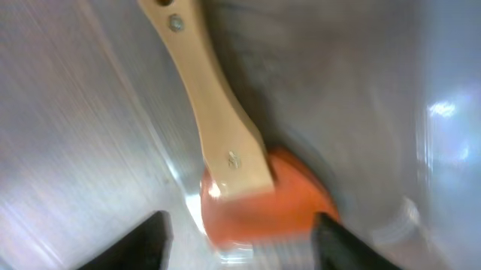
fingertip approach distance the handle (cm): 4.9
the handle left-right offset from the fingertips (cm): 0.4 left
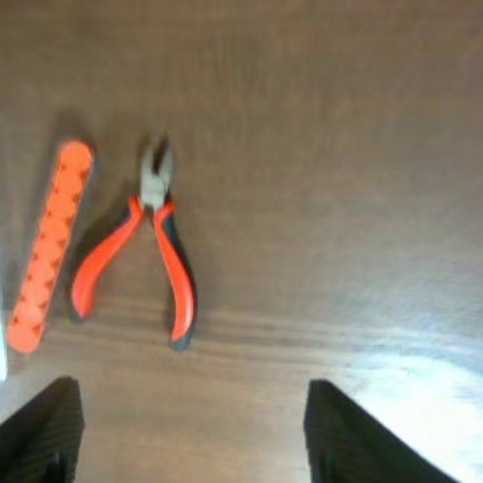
fingertip approach distance the handle at pixel (179, 269) (cm): 13.4
the handle at pixel (179, 269) left-right offset from the fingertips (cm): 0.6 left
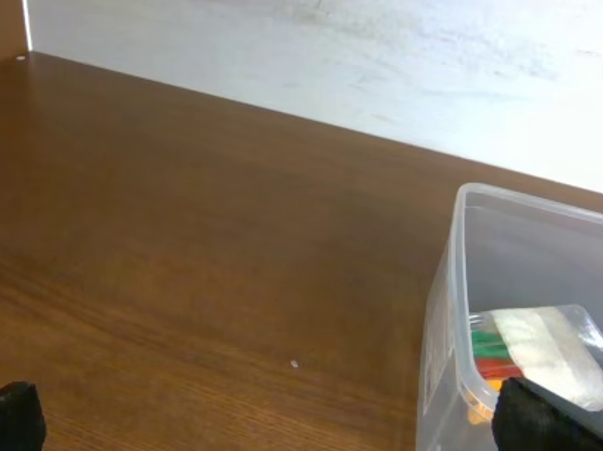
fingertip approach distance the container at pixel (538, 252) (cm): 21.5
the container at pixel (538, 252) left-right offset from the fingertips (cm): 18.0 right
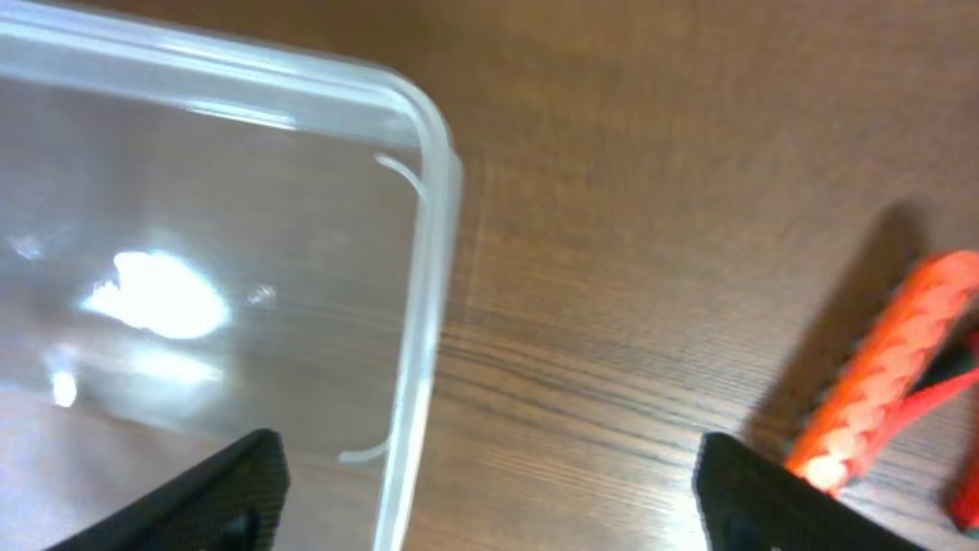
fingertip approach distance the container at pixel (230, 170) (cm): 15.4
the container left-right offset from the fingertips (cm): 11.8 left
